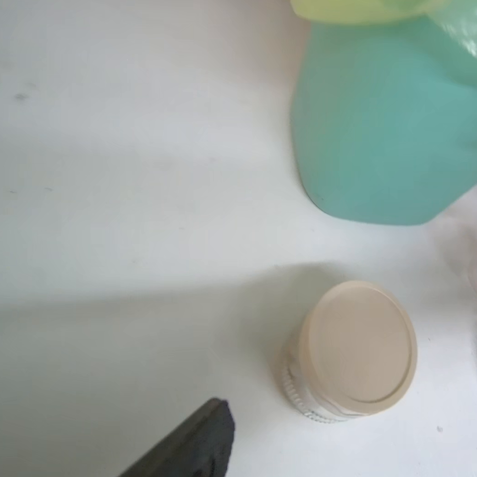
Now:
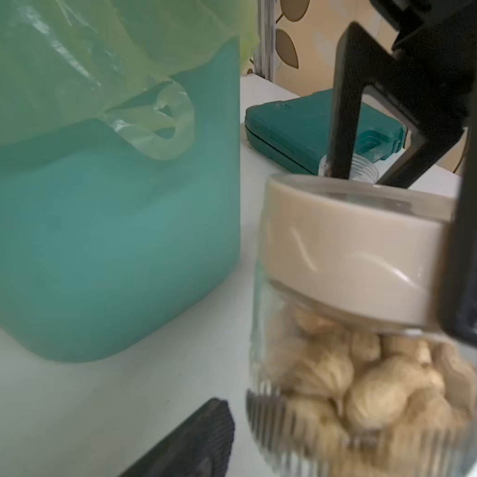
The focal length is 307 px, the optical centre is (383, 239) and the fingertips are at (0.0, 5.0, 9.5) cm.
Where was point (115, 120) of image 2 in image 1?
out of view
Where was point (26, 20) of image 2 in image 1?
out of view
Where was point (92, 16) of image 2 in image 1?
out of view
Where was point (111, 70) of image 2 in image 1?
out of view
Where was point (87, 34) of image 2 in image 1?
out of view
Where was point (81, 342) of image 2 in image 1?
[330, 196]
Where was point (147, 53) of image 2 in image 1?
out of view
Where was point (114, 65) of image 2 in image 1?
out of view
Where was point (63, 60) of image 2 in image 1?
out of view
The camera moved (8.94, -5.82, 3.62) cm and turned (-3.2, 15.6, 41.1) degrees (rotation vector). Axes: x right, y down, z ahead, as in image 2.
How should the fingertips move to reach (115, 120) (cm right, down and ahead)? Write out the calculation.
In image 1: out of view, so can't triangulate
Depth by eye ~ 13.1 cm
Right of the camera ~ -11.5 cm
Down from the camera ~ -4.8 cm
From the fingertips = (right, down, depth) - fingertips = (-11.5, -4.8, 13.1) - (0.0, 5.0, 9.5) = (-11.5, -9.8, 3.6) cm
Between the fingers? no
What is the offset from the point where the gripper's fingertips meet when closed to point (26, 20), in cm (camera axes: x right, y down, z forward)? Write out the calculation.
In image 1: out of view, so can't triangulate
Depth by eye ~ 11.1 cm
Right of the camera ~ -12.9 cm
Down from the camera ~ -7.4 cm
From the fingertips = (right, down, depth) - fingertips = (-12.9, -7.4, 11.1) - (0.0, 5.0, 9.5) = (-12.9, -12.4, 1.6) cm
Between the fingers? no
